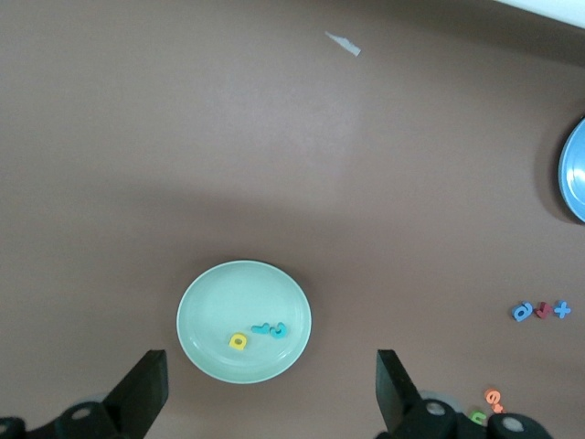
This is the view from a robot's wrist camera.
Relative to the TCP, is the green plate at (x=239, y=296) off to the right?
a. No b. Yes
a
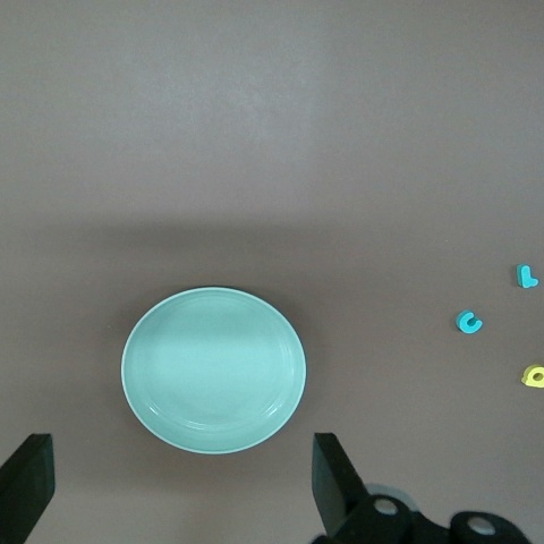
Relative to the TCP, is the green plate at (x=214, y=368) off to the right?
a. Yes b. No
a
